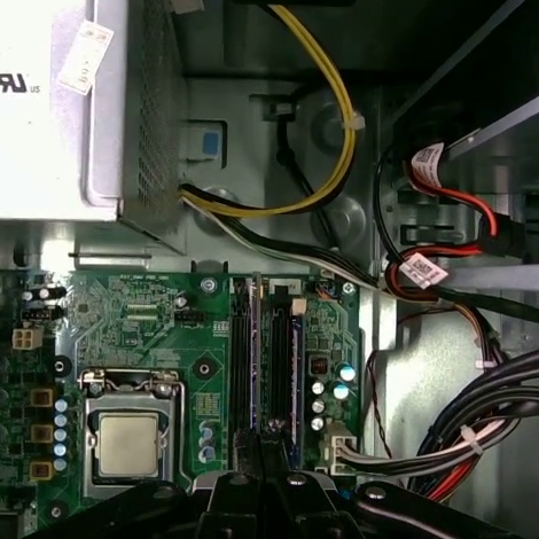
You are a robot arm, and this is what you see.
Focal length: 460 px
The range from the camera to the white label at pixel (93, 39) is 9.6cm.
The real-world length of the white label at pixel (93, 39) comes to approximately 1.5cm.
The motherboard has a depth from the camera of 22.8cm.
